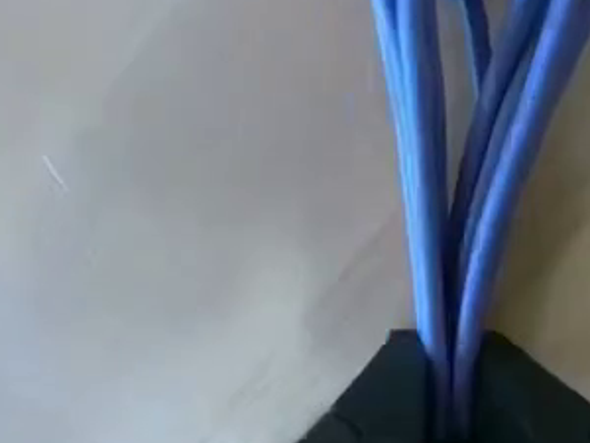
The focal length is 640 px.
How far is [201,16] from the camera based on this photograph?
7.5 centimetres

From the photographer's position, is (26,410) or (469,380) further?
(26,410)

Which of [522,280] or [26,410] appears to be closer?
[522,280]

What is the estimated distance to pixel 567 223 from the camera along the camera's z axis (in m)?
0.073

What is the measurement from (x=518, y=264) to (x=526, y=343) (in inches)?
0.45

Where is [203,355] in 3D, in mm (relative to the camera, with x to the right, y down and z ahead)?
(-12, 19, 90)

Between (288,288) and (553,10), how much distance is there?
4.6cm

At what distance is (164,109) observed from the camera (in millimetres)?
80

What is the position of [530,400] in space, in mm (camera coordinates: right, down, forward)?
(29, 22, 73)

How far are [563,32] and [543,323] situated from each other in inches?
1.39

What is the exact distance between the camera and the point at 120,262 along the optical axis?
0.289ft

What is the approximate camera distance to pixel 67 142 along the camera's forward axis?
0.276 feet

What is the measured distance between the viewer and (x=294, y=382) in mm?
88

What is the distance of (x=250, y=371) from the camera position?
8.9 cm

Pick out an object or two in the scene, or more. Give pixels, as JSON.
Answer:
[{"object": "cable", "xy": [465, 121]}]

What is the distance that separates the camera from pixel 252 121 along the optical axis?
0.078 m

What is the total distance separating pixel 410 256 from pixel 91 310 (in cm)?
4.5
